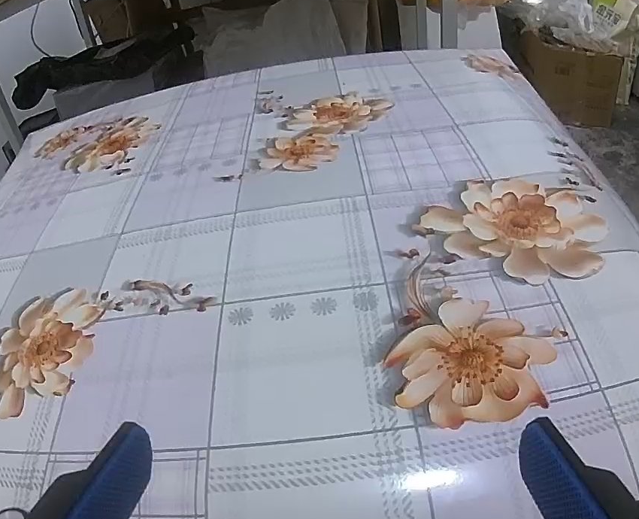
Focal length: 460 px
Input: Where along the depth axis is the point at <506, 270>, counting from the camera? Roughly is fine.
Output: 0.27 m or so.
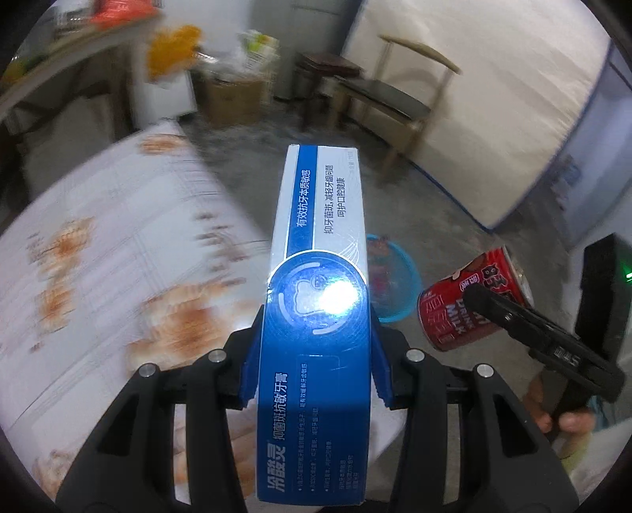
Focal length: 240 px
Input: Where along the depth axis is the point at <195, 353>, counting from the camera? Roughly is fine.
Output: 0.18 m or so.
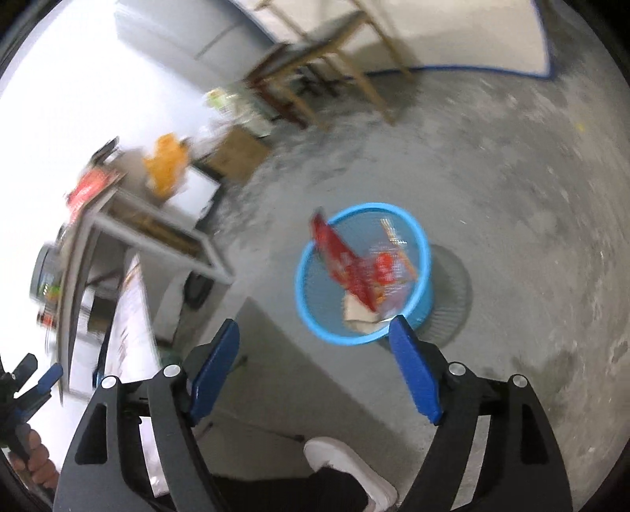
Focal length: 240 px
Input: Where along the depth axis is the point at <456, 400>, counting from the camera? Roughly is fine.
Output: 0.06 m or so.
